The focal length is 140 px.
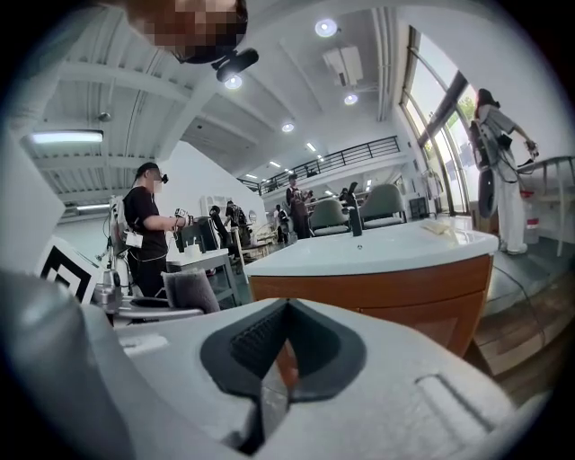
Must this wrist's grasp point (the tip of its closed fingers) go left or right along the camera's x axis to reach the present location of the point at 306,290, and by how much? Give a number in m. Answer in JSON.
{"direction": "right", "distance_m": 0.047}

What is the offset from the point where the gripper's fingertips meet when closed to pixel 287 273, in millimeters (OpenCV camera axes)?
(3, 46, 202)

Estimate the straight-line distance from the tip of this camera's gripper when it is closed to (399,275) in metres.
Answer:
0.226

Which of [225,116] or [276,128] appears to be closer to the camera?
[225,116]

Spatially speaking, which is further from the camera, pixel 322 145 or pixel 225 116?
pixel 322 145

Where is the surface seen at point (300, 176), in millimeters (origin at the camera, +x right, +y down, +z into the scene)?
(573, -2668, 6357)

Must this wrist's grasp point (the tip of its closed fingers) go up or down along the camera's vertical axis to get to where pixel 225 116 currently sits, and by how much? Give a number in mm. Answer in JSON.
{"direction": "up", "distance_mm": 3924}

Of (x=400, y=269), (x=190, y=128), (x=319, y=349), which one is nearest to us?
(x=319, y=349)

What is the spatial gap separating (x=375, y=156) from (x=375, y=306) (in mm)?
6573

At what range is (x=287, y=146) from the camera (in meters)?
5.317

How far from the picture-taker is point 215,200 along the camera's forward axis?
11.802ft

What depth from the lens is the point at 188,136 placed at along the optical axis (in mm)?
3662

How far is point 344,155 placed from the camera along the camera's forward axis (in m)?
5.320

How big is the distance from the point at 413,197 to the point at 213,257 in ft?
20.557

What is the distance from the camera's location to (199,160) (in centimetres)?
328.3

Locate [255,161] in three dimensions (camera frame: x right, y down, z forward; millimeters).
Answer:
(-1506, -3173, 5683)

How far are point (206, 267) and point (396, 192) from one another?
5.669ft

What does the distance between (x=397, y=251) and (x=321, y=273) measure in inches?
6.54

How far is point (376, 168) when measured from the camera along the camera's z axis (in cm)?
484.8

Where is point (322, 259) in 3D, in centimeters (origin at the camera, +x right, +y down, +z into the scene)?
(7.9, 6.5, 30.5)

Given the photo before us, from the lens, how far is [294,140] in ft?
16.902

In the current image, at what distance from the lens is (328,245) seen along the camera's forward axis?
447 millimetres

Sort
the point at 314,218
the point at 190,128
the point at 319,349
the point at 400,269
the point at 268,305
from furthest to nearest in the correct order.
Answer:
the point at 190,128 → the point at 314,218 → the point at 400,269 → the point at 268,305 → the point at 319,349

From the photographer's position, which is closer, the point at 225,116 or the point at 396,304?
the point at 396,304

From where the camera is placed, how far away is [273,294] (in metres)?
0.335

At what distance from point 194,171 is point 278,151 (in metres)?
3.647

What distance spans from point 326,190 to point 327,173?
2.542 feet
